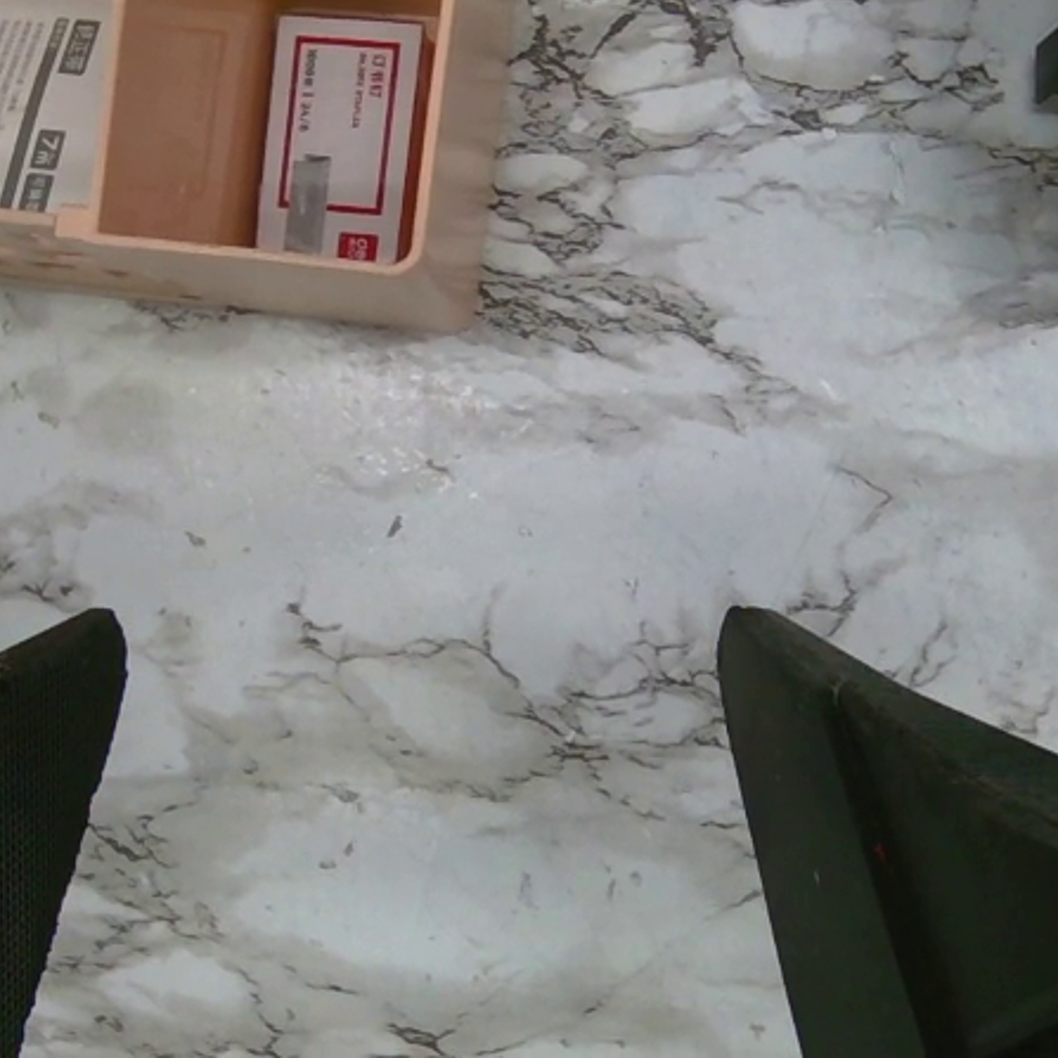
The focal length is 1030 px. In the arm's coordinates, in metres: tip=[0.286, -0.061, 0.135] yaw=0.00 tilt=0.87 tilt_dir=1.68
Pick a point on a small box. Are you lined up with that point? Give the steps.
Small box: pixel (346, 62)
Spot straight below the gripper: (495, 567)
Offset right in the picture ≈ -0.035 m
Offset up in the picture ≈ 0.127 m
Picture right, in the arm's axes = (cos(yaw), sin(yaw)) = (cos(0.00), sin(0.00)) = (1.000, 0.000)
Picture up, in the arm's axes = (-sin(yaw), cos(yaw)) = (0.000, 1.000)
Move = offset right × picture right + offset up × picture up = -0.035 × (1.000, 0.000) + 0.127 × (0.000, 1.000) = (-0.035, 0.127) m
Target = tip + move = (0.286, -0.061) + (-0.035, 0.127) = (0.251, 0.066) m
Distance to move = √((-0.035)² + 0.127²) = 0.132 m
Lined up (within 0.02 m)? 0.132 ≥ 0.02, so no
